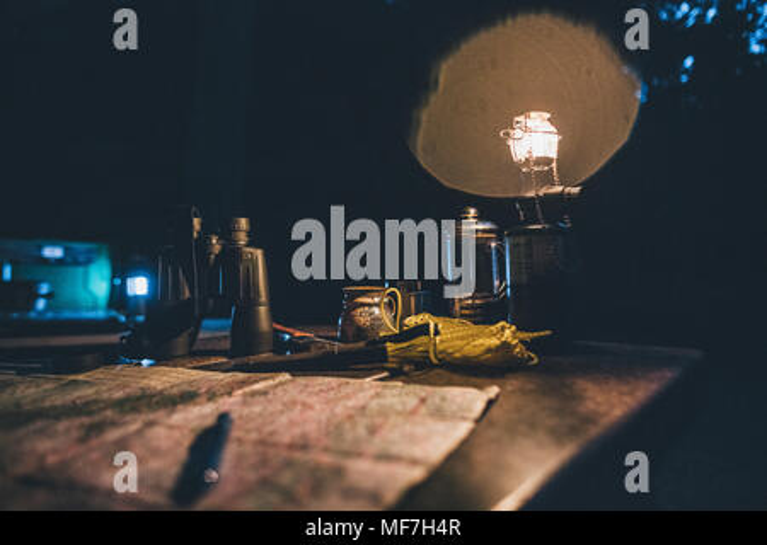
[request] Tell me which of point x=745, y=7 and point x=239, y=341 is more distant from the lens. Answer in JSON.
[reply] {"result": "point x=745, y=7"}
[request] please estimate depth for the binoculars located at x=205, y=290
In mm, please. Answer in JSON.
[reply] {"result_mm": 623}
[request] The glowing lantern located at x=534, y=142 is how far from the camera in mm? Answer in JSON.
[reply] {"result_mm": 667}
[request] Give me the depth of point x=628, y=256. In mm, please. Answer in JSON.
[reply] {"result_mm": 817}
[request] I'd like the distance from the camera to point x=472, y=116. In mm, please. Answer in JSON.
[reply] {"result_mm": 933}
